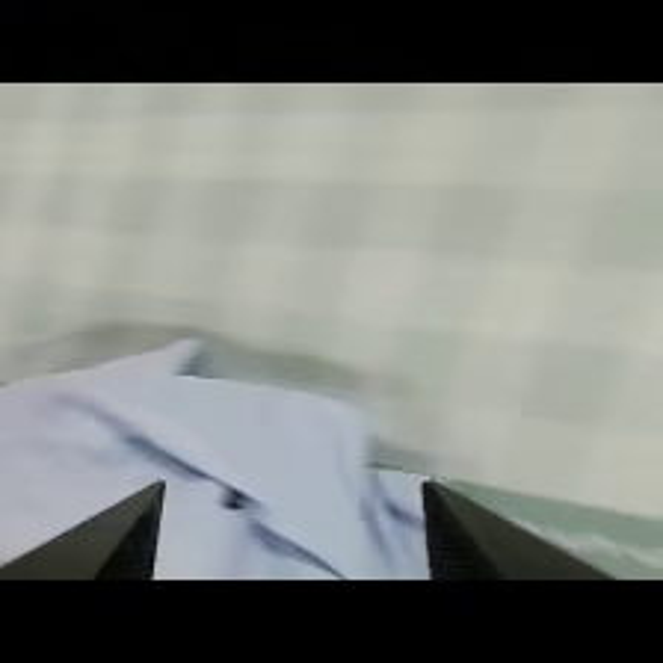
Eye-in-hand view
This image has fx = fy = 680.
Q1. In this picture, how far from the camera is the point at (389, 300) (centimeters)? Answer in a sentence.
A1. Along the camera's viewing axis, the point at (389, 300) is 37.8 cm out.

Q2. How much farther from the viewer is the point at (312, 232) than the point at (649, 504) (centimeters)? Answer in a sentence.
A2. The extra depth of the point at (312, 232) over the point at (649, 504) is 8.8 cm.

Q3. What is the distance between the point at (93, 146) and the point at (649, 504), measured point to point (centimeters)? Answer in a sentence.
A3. The distance separating the point at (93, 146) and the point at (649, 504) is roughly 42.3 cm.

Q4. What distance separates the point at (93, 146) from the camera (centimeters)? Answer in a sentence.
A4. The camera's distance to the point at (93, 146) comes out to 49.6 cm.

